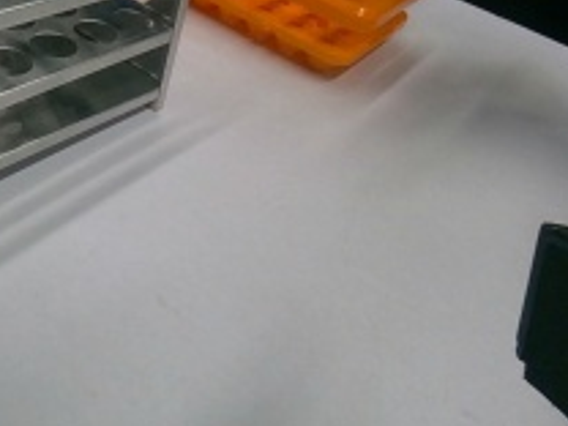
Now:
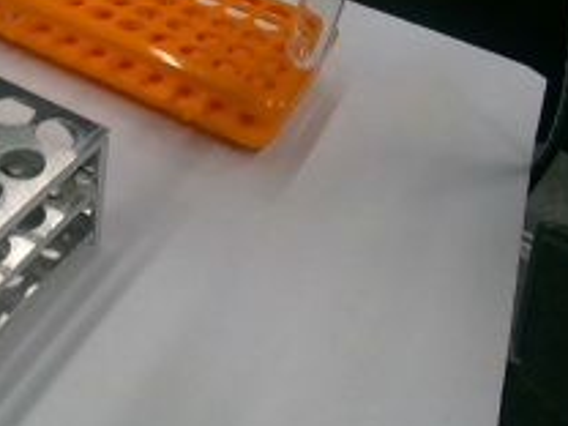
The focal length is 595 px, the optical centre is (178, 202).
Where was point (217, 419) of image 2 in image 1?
[265, 277]
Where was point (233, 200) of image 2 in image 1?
[303, 109]
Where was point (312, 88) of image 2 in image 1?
[394, 39]
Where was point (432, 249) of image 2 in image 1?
[513, 193]
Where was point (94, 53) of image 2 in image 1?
out of view
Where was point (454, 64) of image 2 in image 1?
[543, 56]
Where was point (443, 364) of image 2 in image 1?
[522, 289]
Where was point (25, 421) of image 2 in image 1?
[58, 232]
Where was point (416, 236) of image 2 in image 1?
[496, 178]
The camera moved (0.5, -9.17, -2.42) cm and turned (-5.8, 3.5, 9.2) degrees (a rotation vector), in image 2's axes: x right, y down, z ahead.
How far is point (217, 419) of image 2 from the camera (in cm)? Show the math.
Same point in image 1: (265, 277)
Lens distortion: small
With the camera's turn undone = (265, 277) rotated by (5.8, -3.5, -9.2) degrees = (234, 205)
Disparity in y = 205 - 419 = -214 px
Pixels from centre = 205 - 202 = 3 px
Depth = (focal length * move down - pixels from centre * move ahead) / disparity = (595 * (-9.17) - 3 * (-2.42)) / (-214) = (-5456.15 - (-7.26)) / (-214) = -5448.89 / (-214) = 25.5 cm
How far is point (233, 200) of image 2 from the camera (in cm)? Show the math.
Same point in image 1: (303, 109)
Lens distortion: small
With the camera's turn undone = (303, 109) rotated by (5.8, -3.5, -9.2) degrees = (247, 31)
Disparity in y = 31 - 200 = -169 px
Pixels from centre = 31 - 202 = -171 px
Depth = (focal length * move down - pixels from centre * move ahead) / disparity = (595 * (-9.17) - (-171) * (-2.42)) / (-169) = (-5456.15 - 413.82) / (-169) = -5869.97 / (-169) = 34.7 cm
